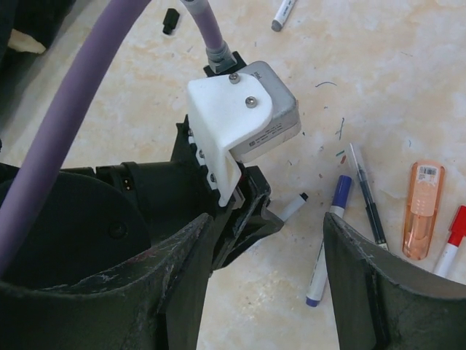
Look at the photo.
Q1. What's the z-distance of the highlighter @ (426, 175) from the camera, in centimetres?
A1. Its depth is about 27.2 cm.

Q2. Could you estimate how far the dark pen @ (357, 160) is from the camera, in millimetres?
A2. It's 305 mm away.

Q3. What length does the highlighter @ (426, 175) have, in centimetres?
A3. Maybe 8.5 cm.

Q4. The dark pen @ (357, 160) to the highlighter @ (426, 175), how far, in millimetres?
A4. I'd say 63 mm.

